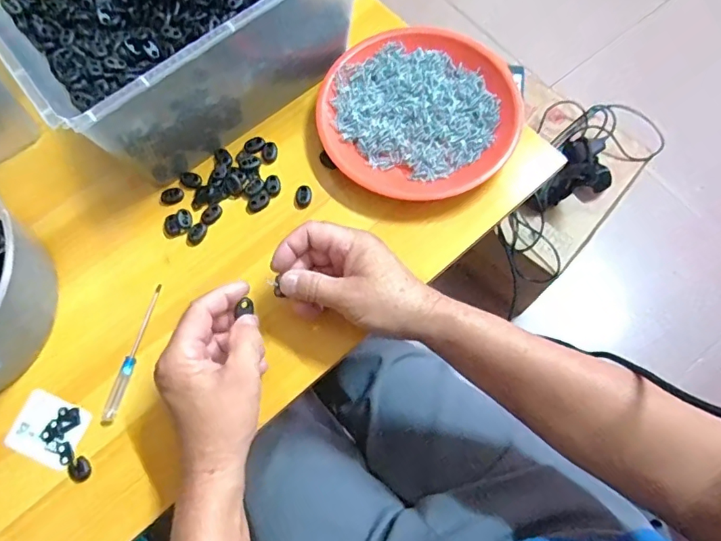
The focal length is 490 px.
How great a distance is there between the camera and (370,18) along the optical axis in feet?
1.89

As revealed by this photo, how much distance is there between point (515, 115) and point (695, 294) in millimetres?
800

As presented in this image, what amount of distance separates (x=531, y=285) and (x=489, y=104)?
1.136 feet

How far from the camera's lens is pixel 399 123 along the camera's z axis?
0.49 metres

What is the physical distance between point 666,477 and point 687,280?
0.86 metres

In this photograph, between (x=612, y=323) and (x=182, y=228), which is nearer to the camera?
(x=182, y=228)

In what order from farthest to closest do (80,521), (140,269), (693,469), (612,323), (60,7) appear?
(612,323), (60,7), (140,269), (80,521), (693,469)

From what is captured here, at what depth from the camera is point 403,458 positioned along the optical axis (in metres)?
0.51

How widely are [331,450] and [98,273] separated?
0.29m

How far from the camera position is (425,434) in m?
0.51

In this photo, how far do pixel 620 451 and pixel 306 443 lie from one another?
298 mm

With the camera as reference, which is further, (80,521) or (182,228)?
(182,228)

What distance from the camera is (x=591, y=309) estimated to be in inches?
43.27

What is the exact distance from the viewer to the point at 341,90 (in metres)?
0.49

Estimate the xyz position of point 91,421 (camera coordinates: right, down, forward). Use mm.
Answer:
(-230, 129, 420)

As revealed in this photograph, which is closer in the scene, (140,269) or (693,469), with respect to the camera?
(693,469)

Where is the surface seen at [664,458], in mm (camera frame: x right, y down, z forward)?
(200, 124, 324)

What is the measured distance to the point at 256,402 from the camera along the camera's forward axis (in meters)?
0.35

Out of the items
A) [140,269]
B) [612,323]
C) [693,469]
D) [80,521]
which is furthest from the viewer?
[612,323]

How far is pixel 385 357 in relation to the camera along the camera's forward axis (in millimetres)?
565

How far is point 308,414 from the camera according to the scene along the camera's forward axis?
1.776 feet

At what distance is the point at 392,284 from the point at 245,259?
0.16 metres

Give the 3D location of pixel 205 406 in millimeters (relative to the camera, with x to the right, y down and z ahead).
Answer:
(-106, 93, 336)
